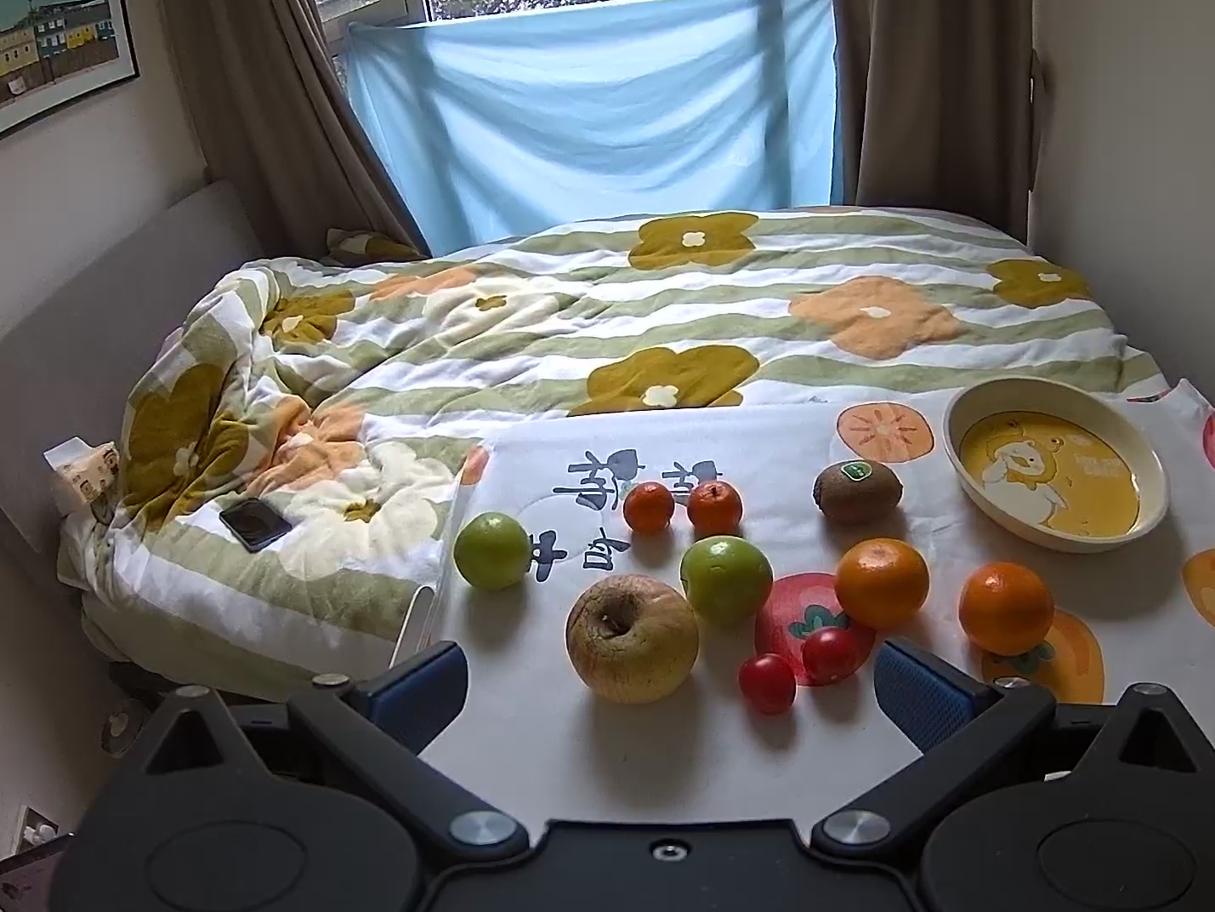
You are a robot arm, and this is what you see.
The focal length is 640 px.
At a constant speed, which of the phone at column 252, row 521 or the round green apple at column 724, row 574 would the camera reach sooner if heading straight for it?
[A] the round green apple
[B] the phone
[A]

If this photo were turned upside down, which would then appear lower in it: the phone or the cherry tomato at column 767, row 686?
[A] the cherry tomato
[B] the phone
[B]

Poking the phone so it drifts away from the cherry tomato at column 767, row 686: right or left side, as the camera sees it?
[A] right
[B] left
[A]

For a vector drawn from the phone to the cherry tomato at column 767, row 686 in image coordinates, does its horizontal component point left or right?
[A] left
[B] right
[B]

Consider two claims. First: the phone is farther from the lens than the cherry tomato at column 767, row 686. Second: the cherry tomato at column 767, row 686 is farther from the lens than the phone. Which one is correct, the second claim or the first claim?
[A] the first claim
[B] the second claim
[A]

